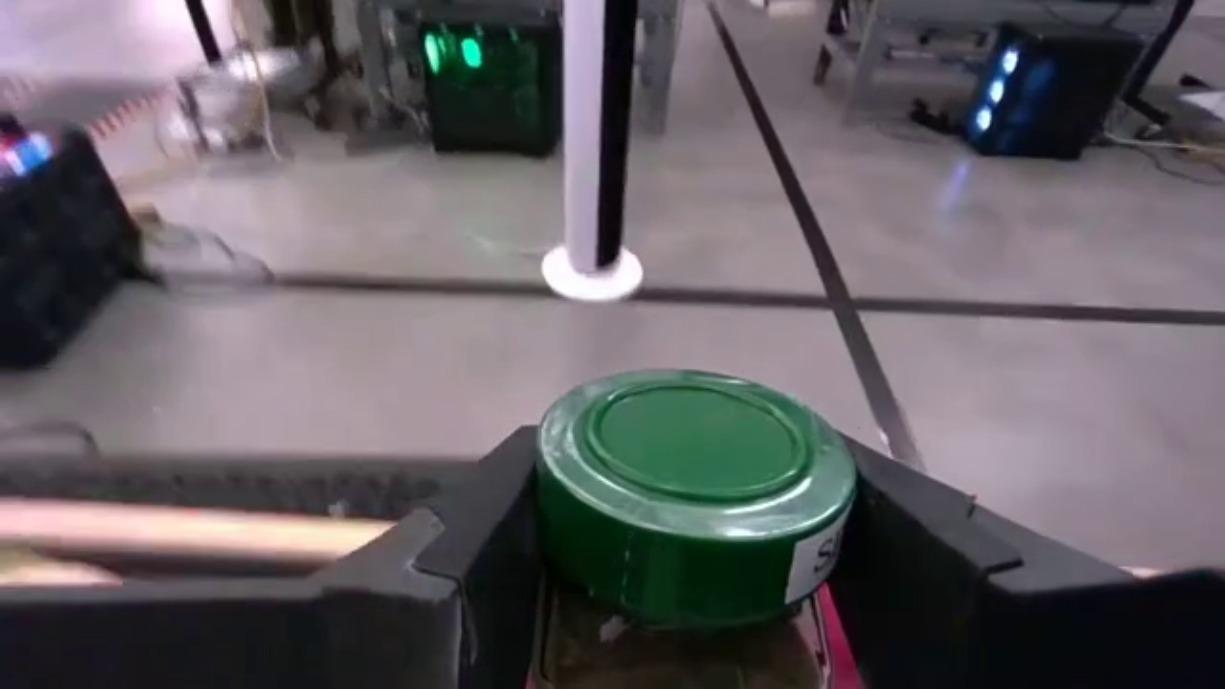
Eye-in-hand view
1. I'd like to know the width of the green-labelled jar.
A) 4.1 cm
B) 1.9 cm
A
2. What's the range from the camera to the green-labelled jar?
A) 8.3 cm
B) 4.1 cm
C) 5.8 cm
A
